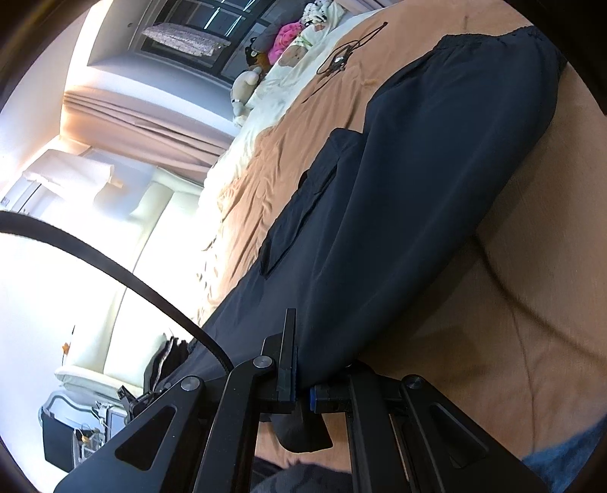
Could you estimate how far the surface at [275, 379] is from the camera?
Roughly 2.8 inches
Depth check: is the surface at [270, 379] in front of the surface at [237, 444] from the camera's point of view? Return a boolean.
False
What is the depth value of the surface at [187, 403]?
Roughly 2.1 inches
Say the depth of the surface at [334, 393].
Roughly 2.6 inches
